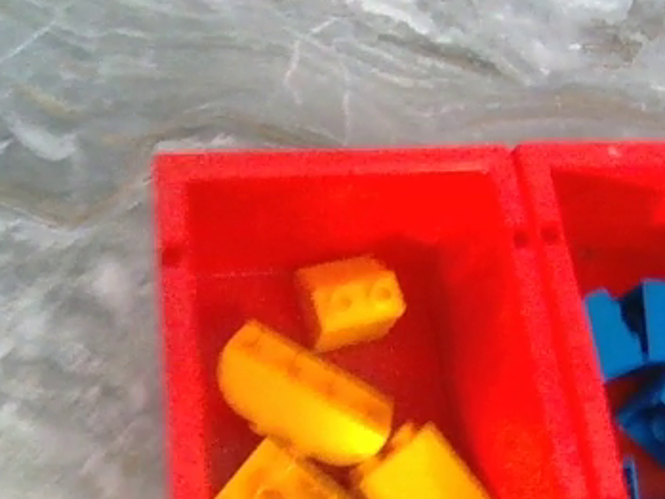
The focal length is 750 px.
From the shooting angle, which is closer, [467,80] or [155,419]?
[155,419]

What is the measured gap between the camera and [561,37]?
15.44 inches

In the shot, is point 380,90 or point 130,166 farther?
point 380,90

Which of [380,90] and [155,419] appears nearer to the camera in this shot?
[155,419]

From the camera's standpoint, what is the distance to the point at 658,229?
0.322 m

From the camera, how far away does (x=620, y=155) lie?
266 mm

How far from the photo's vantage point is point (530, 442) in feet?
0.755

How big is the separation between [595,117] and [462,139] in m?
0.072

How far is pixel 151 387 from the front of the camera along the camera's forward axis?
0.918 feet

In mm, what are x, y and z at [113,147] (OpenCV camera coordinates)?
(-93, -43, 318)

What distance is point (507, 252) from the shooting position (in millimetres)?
246

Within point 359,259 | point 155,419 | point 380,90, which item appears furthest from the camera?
point 380,90

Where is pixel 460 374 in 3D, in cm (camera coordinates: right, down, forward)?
(4.8, 4.7, 28.2)

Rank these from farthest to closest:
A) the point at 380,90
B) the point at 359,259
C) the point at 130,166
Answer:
the point at 380,90
the point at 130,166
the point at 359,259

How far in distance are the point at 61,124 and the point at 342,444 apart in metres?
0.181

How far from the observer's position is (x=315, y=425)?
0.816ft

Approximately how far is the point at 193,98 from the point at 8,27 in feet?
0.285

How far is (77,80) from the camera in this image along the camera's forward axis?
32.9 cm

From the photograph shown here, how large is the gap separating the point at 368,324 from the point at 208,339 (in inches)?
2.46

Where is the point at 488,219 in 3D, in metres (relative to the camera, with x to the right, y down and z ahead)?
(0.053, -0.009, 0.259)

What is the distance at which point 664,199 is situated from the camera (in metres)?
0.294

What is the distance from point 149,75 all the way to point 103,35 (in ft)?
0.094
